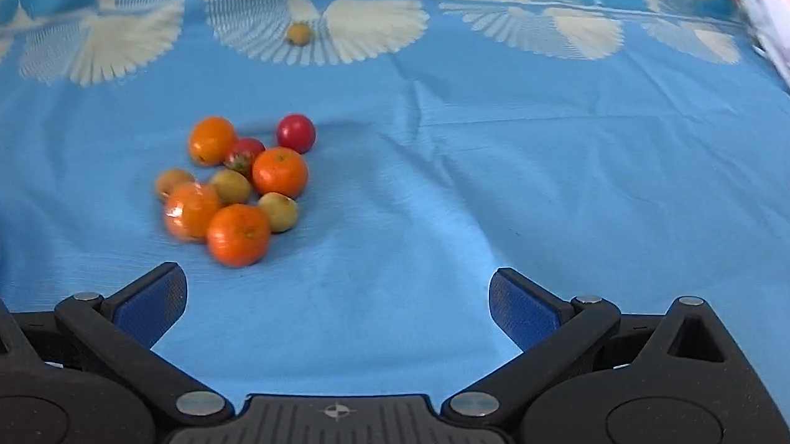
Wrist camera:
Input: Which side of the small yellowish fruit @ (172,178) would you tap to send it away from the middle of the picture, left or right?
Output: right
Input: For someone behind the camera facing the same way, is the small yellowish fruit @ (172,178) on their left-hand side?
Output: yes
